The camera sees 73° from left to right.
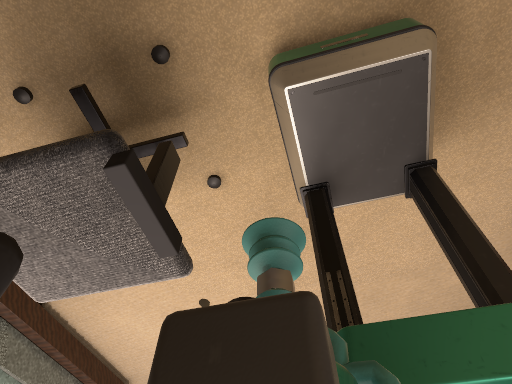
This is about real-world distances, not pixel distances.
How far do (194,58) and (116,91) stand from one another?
12.44 inches

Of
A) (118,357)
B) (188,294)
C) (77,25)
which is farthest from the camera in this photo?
(118,357)

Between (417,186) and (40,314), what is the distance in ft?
6.645

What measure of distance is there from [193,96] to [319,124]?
0.490 metres

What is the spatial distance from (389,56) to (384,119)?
18.2cm

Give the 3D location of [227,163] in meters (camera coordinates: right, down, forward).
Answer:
(-0.118, -0.118, 1.425)

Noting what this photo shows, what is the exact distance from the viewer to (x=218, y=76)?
3.969ft

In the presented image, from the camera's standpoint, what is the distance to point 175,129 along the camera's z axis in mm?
1333

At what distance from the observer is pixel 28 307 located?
1.854 m

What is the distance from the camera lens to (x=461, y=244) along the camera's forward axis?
2.807 ft

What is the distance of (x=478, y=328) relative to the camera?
0.425 metres

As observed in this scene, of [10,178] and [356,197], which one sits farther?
[356,197]

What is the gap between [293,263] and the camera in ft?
0.392

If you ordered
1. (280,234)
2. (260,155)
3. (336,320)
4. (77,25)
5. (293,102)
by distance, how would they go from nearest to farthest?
(280,234)
(336,320)
(293,102)
(77,25)
(260,155)

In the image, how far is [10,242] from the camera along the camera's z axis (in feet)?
1.553

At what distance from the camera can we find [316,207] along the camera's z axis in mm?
1098

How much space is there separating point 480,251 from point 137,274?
906 mm

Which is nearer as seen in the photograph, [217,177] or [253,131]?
[253,131]

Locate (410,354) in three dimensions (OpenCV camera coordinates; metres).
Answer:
(0.190, 0.199, 0.423)

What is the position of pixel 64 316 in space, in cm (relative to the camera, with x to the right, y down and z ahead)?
(-115.9, 75.3, 208.6)

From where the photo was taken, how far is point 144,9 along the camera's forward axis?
1.084 m

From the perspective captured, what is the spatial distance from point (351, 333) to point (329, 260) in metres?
0.461
